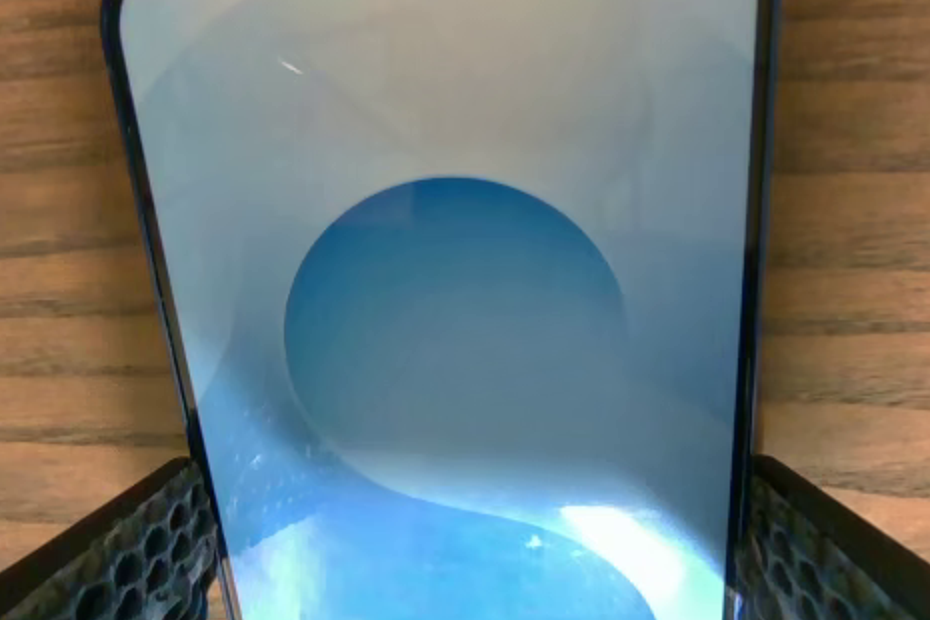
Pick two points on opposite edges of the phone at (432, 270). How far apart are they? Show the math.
Actual size ≈ 7.4 cm
Edge pixels: (155, 270), (759, 270)
Size in the image = 759 − 155 = 604 px
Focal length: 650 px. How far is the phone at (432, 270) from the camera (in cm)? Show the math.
Depth = focal length × actual size ÷ size in the image = 650 × 7.4 ÷ 604 = 8.0 cm
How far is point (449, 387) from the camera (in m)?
0.084
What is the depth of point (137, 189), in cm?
8.0
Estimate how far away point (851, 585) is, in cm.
6.4
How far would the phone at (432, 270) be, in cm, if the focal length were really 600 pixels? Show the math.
Depth = focal length × actual size ÷ size in the image = 600 × 7.4 ÷ 604 = 7.4 cm
